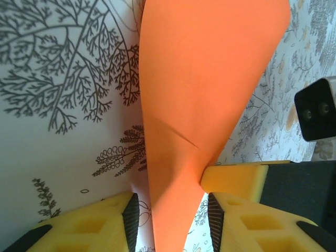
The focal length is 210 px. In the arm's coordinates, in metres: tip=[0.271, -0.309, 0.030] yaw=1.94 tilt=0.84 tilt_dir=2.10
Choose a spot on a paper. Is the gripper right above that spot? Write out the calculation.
Paper: pixel (204, 79)
Going straight down, the gripper lands at: (154, 189)
Offset right in the image ≈ 0.037 m
Offset up in the image ≈ 0.050 m
Image right, in the arm's axes = (cos(yaw), sin(yaw)) = (cos(1.94), sin(1.94)) = (-0.361, 0.933)
Image up, in the arm's axes = (-sin(yaw), cos(yaw)) = (-0.933, -0.361)
Move = offset right × image right + offset up × image up = 0.037 × (-0.361, 0.933) + 0.050 × (-0.933, -0.361) = (-0.060, 0.016) m
Target = tip + move = (0.271, -0.309) + (-0.060, 0.016) = (0.211, -0.293) m
Length of the move = √((-0.060)² + 0.016²) = 0.062 m
Lined up (within 0.02 m)? 0.062 ≥ 0.02, so no
